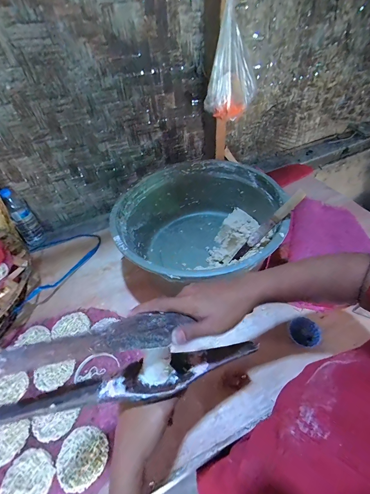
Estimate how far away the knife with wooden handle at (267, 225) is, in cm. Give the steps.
Edges: (230, 261), (303, 193)
Actual span ~ 22.2 cm
Span in pixels = sqrt((303 - 230)**2 + (261 - 193)**2) = 100 px
Focal length ~ 250 px
Distance = focal length * actual span / span in pixels = 250 * 22.2 / 100 = 55.5 cm
